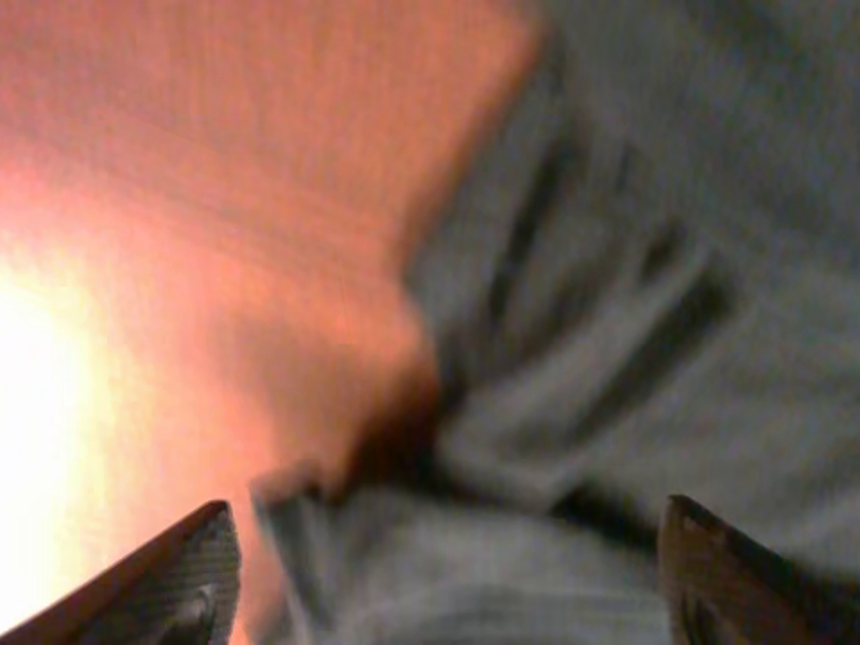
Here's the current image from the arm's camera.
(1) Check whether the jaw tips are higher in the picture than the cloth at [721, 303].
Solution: no
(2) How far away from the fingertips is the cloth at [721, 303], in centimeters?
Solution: 15.0 centimeters
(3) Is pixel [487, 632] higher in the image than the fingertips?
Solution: no
